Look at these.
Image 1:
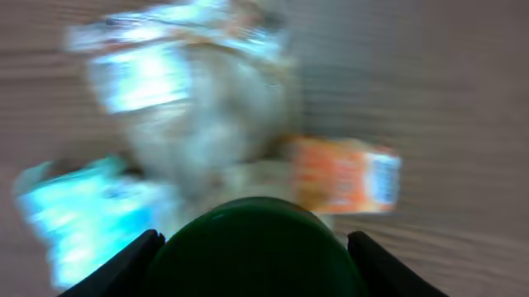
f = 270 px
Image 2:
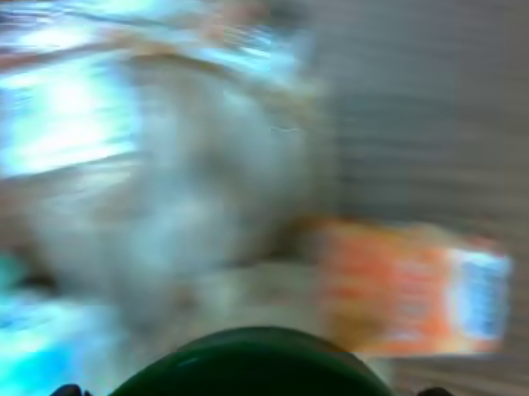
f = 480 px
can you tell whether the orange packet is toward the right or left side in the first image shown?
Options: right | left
right
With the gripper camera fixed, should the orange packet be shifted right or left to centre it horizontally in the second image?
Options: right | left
left
